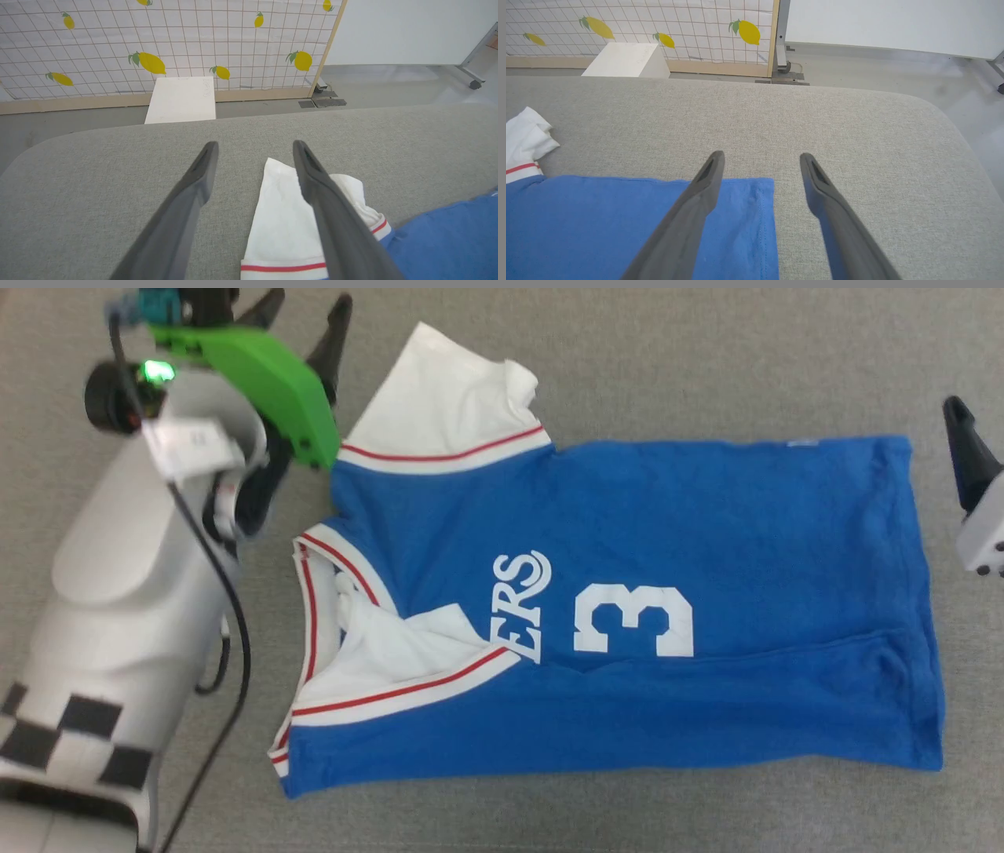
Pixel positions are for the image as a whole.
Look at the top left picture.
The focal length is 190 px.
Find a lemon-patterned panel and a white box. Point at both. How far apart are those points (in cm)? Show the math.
Lemon-patterned panel: at (175, 39), depth ≈ 64.4 cm
White box: at (181, 99), depth ≈ 67.7 cm
Offset in the image plane ≈ 20.3 cm
Depth offset = 67.7 − 64.4 = 3.3 cm
Distance = √(offset in the image plane² + depth offset²) = √(20.3² + 3.3²) = 20.6 cm
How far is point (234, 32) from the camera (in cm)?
66.0
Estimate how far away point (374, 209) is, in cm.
22.3
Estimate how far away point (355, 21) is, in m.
0.889
